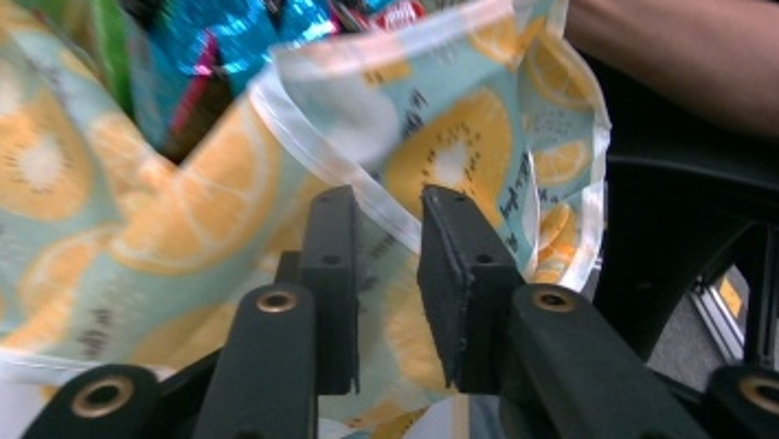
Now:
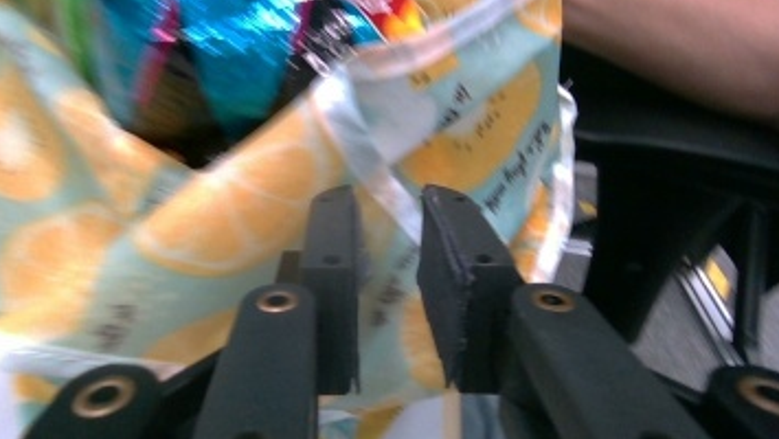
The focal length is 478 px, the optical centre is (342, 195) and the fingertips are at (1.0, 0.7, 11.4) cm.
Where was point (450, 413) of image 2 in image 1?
[459, 428]
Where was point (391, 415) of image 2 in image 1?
[402, 429]
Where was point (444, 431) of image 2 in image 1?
out of view
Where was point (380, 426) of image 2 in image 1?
out of view
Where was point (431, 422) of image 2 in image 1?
[440, 437]
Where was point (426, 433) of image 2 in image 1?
out of view
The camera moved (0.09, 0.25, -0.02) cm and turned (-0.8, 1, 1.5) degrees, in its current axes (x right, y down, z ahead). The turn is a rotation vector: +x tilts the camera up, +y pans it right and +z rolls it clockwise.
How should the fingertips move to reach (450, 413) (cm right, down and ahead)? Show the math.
Same point in image 1: (459, 428)
Lens distortion: small
Without the rotation = (459, 428) rotated by (0.8, -1, -1.5) degrees = (455, 416)
Shift in x = 455 - 450 = 5 px, too small to triangulate
Depth ≈ 20.0 cm
Right of the camera = (x - centre x) × depth / focal length = (450 - 342) × 20.0 / 478 = 4.5 cm
Down from the camera = (y - centre y) × depth / focal length = (413 - 195) × 20.0 / 478 = 9.1 cm
Offset = (right, down, depth) - fingertips = (4.5, 9.1, 20.0) - (1.0, 0.7, 11.4) = (3.5, 8.4, 8.6) cm
If I closed now, would that point be between the fingertips? no
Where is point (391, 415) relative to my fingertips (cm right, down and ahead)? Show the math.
Same point in image 1: (402, 429)
Lens distortion: small
Without the rotation = (402, 429) rotated by (0.8, -1, -1.5) degrees = (399, 419)
Shift in x = 399 - 391 = 8 px, too small to triangulate
Depth ≈ 19.4 cm
Right of the camera = (x - centre x) × depth / focal length = (391 - 342) × 19.4 / 478 = 2.0 cm
Down from the camera = (y - centre y) × depth / focal length = (415 - 195) × 19.4 / 478 = 8.9 cm
Offset = (right, down, depth) - fingertips = (2.0, 8.9, 19.4) - (1.0, 0.7, 11.4) = (1.0, 8.2, 8.0) cm
If I closed now, would that point be between the fingertips? no
